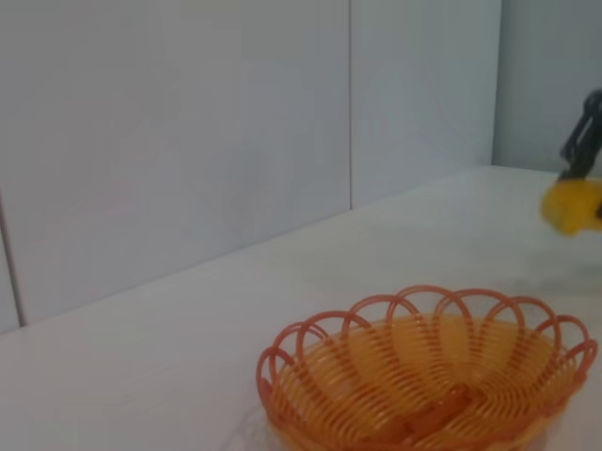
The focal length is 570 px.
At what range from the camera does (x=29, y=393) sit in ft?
1.131

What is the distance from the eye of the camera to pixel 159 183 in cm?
47.4

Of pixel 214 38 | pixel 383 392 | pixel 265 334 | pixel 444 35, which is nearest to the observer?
pixel 383 392

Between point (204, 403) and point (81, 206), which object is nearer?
point (204, 403)

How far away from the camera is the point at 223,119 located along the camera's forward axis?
0.507 meters

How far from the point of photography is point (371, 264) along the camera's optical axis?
1.694 ft

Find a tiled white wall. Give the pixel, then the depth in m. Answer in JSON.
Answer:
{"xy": [235, 122], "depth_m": 0.518}

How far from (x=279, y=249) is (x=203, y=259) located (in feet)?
0.257

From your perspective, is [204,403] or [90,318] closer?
[204,403]

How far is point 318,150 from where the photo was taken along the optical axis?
0.609m

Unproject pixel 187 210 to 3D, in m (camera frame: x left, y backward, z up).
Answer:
(0.094, -0.501, 0.015)

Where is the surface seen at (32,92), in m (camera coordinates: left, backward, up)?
(0.175, -0.386, 0.091)

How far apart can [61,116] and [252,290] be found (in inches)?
7.65

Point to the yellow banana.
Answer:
[570,204]

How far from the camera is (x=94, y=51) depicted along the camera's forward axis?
1.348 ft

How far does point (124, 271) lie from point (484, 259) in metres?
0.312

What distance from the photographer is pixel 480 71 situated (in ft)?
2.698

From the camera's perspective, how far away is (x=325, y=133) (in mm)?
612

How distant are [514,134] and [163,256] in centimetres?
60.8

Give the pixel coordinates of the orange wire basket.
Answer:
(429, 378)
